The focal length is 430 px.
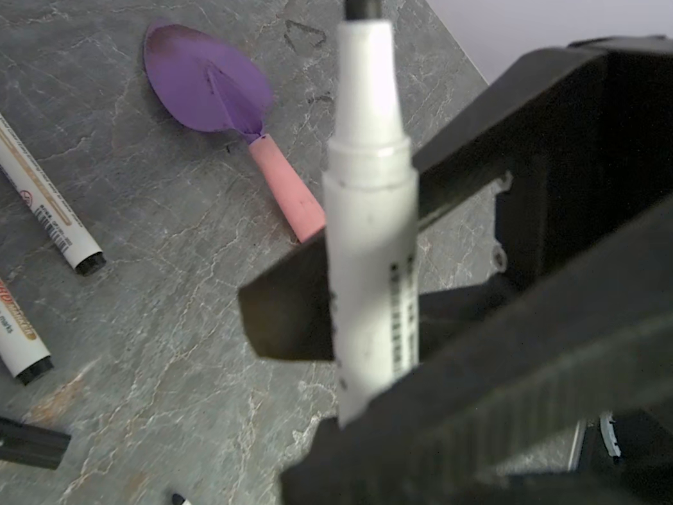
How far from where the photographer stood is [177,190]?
272 mm

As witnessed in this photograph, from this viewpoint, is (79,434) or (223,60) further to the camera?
(223,60)

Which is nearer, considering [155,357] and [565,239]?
[565,239]

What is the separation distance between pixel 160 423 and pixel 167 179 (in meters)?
0.127

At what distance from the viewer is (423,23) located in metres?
0.493

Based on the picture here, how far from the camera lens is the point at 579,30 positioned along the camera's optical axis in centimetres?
47.3

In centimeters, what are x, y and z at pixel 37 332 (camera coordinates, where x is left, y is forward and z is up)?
(13.8, 21.9, -3.3)

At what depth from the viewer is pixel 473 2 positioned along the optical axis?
515mm

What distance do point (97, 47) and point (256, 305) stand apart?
0.273m

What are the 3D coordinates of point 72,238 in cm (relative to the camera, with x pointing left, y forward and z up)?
(12.8, 22.4, 0.8)

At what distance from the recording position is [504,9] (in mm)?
502

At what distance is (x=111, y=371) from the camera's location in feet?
0.750

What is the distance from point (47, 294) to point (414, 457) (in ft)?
0.763

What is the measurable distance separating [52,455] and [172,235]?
110 mm

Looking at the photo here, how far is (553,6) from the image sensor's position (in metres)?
0.474

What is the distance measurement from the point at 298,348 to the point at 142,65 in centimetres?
27.2

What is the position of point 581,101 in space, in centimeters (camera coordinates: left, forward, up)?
(-4.7, 7.7, 2.7)

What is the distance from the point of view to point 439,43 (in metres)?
0.497

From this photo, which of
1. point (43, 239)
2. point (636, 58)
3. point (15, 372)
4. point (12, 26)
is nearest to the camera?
point (636, 58)

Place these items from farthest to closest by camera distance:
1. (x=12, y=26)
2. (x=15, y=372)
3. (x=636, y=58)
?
(x=12, y=26)
(x=15, y=372)
(x=636, y=58)

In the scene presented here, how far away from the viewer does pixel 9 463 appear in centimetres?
20.2

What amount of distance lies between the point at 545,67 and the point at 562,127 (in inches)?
0.50

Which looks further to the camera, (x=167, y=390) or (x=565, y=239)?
(x=167, y=390)
